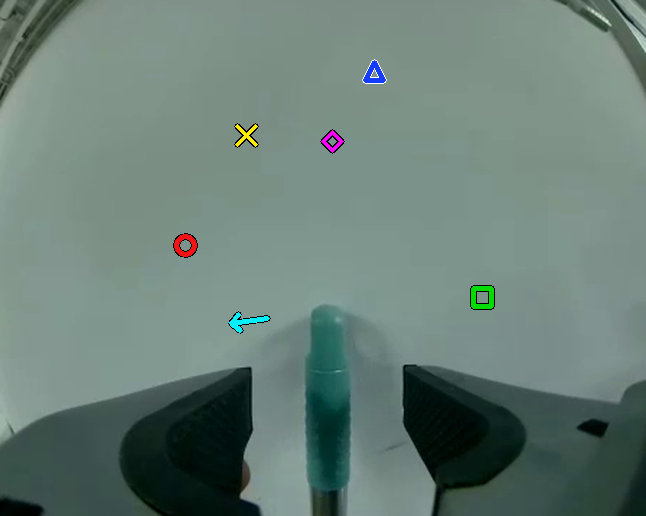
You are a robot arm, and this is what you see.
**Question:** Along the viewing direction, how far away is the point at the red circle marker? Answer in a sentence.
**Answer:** I'd say 14.0cm.

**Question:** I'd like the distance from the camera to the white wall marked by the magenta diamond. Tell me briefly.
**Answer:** Roughly 12.9cm.

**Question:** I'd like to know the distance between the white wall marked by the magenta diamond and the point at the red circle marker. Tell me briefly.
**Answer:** roughly 12.2cm

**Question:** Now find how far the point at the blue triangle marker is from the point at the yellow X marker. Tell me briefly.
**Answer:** Best guess: 10.1cm.

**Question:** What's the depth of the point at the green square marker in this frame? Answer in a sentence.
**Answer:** The depth is 11.6cm.

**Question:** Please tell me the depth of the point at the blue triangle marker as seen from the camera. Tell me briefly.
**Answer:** 12.6cm.

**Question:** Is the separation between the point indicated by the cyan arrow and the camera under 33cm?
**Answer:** Yes.

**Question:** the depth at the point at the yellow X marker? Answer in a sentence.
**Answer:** I'd say 13.6cm.

